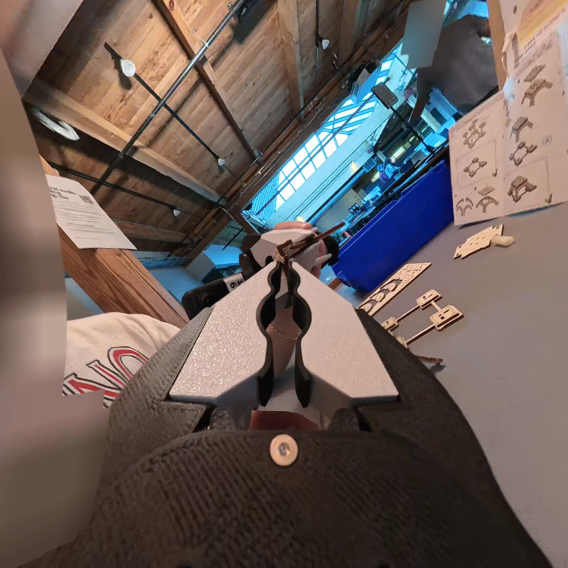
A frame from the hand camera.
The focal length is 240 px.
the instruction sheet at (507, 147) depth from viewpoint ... 30 cm.
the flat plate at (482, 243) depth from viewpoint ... 31 cm.
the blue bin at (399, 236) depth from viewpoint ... 48 cm.
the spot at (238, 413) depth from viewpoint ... 7 cm.
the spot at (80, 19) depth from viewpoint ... 186 cm.
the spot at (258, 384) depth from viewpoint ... 7 cm.
